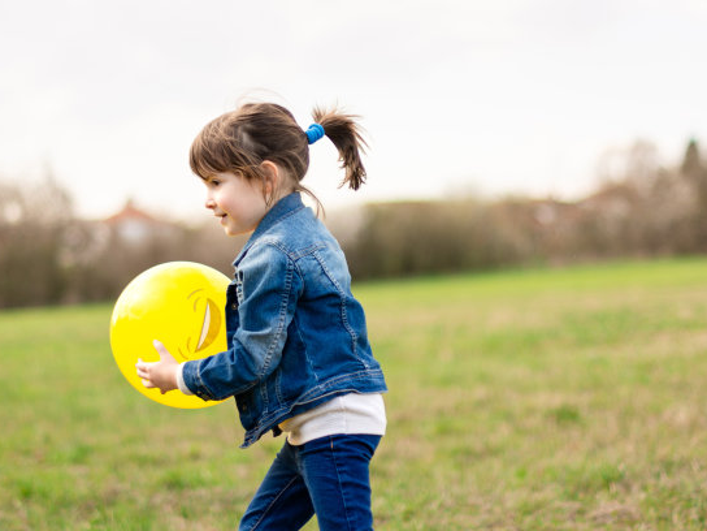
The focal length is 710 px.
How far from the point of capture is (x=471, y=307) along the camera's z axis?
55.2 feet

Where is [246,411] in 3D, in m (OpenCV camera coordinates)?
(-0.34, 0.47, 2.26)

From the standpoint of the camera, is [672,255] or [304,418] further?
[672,255]

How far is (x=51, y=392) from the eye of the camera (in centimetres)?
769

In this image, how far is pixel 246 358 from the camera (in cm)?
208

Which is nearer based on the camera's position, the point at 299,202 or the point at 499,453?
the point at 299,202

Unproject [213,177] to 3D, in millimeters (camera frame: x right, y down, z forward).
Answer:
(-456, -286, 2304)

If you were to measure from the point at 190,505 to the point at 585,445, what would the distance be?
2564mm

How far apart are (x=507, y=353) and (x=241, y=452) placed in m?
5.05

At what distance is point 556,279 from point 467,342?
21.3 m

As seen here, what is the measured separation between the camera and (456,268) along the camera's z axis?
4373cm

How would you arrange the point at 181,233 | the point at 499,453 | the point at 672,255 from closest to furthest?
the point at 499,453, the point at 181,233, the point at 672,255

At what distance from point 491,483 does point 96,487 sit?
2.33 metres

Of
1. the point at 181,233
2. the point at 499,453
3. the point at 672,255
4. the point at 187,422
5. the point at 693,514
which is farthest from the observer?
the point at 672,255

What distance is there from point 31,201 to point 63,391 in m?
30.2

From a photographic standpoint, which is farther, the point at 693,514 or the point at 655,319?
the point at 655,319

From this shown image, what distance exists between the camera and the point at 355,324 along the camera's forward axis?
2.26m

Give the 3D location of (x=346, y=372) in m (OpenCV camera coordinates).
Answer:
(-0.02, 0.33, 2.19)

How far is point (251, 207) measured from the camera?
2.31 metres

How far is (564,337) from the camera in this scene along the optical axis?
10141mm

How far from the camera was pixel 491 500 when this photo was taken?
379 cm

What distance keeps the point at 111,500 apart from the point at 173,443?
56.9 inches

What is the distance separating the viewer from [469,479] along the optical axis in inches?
163
